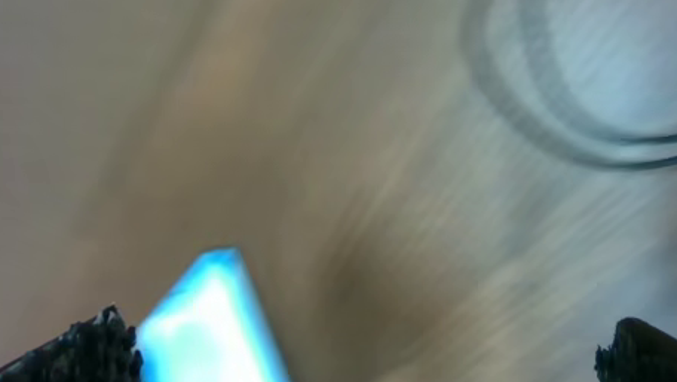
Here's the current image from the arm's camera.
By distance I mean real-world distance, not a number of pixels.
The distance of point (x=244, y=342) from point (x=622, y=60) is about 28 cm.
The actual distance between point (x=487, y=274) and point (x=352, y=211) is close to 12 cm.
Relative to the camera, point (x=305, y=280) is deeper than point (x=622, y=60) by 15 cm.
